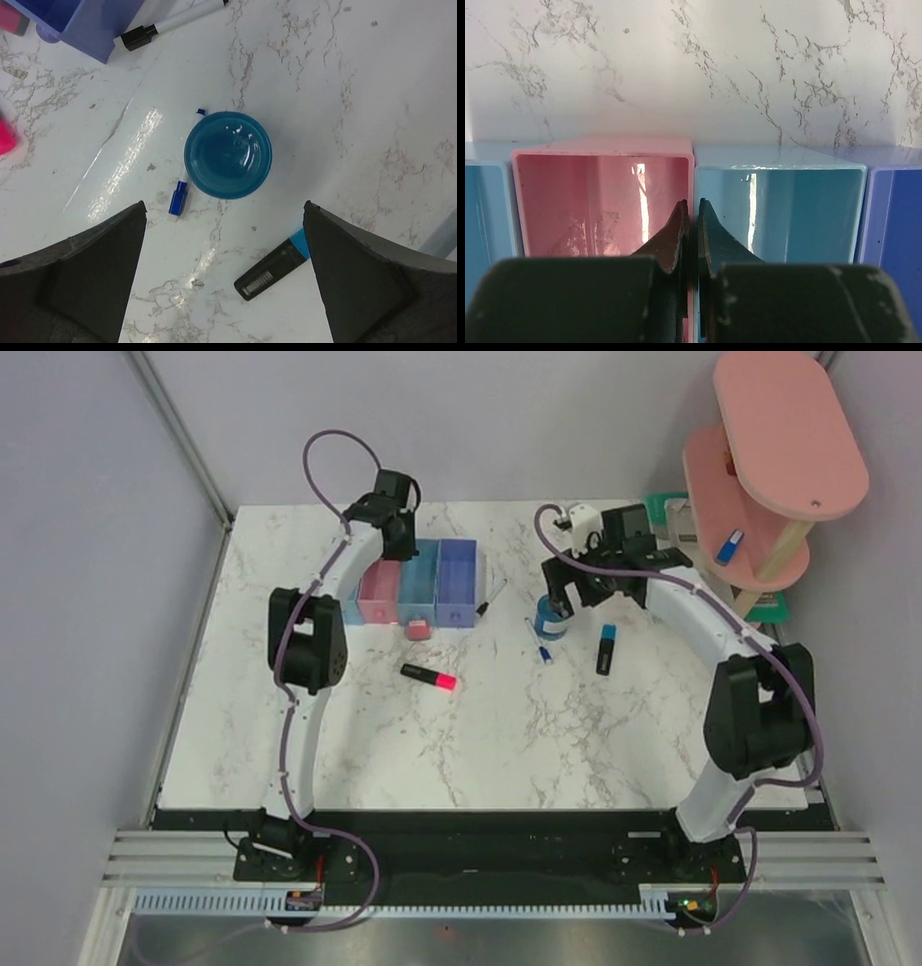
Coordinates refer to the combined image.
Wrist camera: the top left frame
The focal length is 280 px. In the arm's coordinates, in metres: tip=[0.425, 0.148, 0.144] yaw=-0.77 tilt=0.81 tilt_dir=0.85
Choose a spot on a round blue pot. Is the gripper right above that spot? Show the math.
Round blue pot: at (229, 153)
Where the gripper would land: (228, 196)
Offset right in the picture ≈ 0.000 m
Offset up in the picture ≈ 0.031 m
Picture right, in the arm's axes = (cos(yaw), sin(yaw)) = (cos(-0.77), sin(-0.77)) = (0.718, -0.696)
Picture up, in the arm's axes = (-sin(yaw), cos(yaw)) = (0.696, 0.718)
Move = offset right × picture right + offset up × picture up = 0.000 × (0.718, -0.696) + 0.031 × (0.696, 0.718) = (0.022, 0.022) m
New position = tip + move = (0.425, 0.148) + (0.022, 0.022) = (0.447, 0.170) m
Distance to move = √(0.022² + 0.022²) = 0.031 m
Lined up (within 0.02 m)? 0.031 ≥ 0.02, so no
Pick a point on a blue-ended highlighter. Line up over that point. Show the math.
Blue-ended highlighter: at (275, 272)
Where the gripper would land: (228, 196)
Offset right in the picture ≈ 0.043 m
Offset up in the picture ≈ -0.081 m
Picture right, in the arm's axes = (cos(yaw), sin(yaw)) = (cos(-0.77), sin(-0.77)) = (0.718, -0.696)
Picture up, in the arm's axes = (-sin(yaw), cos(yaw)) = (0.696, 0.718)
Move = offset right × picture right + offset up × picture up = 0.043 × (0.718, -0.696) + (-0.081) × (0.696, 0.718) = (-0.026, -0.088) m
New position = tip + move = (0.425, 0.148) + (-0.026, -0.088) = (0.399, 0.060) m
Distance to move = √((-0.026)² + (-0.088)²) = 0.092 m
Lined up to begin with (within 0.02 m)? 0.092 ≥ 0.02, so no
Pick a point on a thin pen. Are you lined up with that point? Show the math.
Thin pen: at (168, 27)
Where the gripper would land: (228, 196)
Offset right in the picture ≈ -0.059 m
Offset up in the picture ≈ 0.150 m
Picture right, in the arm's axes = (cos(yaw), sin(yaw)) = (cos(-0.77), sin(-0.77)) = (0.718, -0.696)
Picture up, in the arm's axes = (-sin(yaw), cos(yaw)) = (0.696, 0.718)
Move = offset right × picture right + offset up × picture up = -0.059 × (0.718, -0.696) + 0.150 × (0.696, 0.718) = (0.062, 0.149) m
New position = tip + move = (0.425, 0.148) + (0.062, 0.149) = (0.487, 0.297) m
Distance to move = √(0.062² + 0.149²) = 0.161 m
Lined up (within 0.02 m)? 0.161 ≥ 0.02, so no
